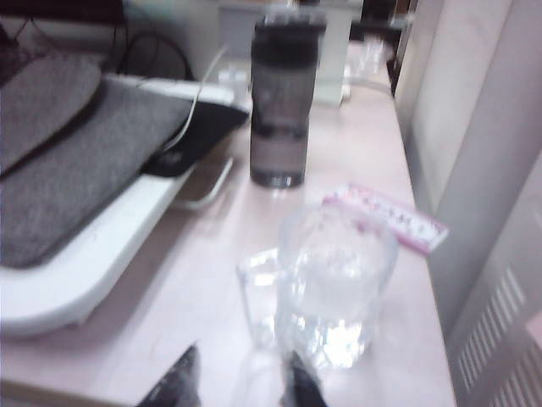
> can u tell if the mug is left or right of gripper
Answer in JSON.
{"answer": "right"}
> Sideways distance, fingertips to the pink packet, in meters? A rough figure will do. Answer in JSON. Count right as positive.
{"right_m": 0.14}
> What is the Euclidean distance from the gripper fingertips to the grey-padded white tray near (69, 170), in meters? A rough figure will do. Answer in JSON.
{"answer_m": 0.32}
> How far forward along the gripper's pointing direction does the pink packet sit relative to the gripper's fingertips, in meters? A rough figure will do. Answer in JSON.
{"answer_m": 0.30}
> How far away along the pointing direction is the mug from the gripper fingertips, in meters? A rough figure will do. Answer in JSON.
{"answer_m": 0.11}
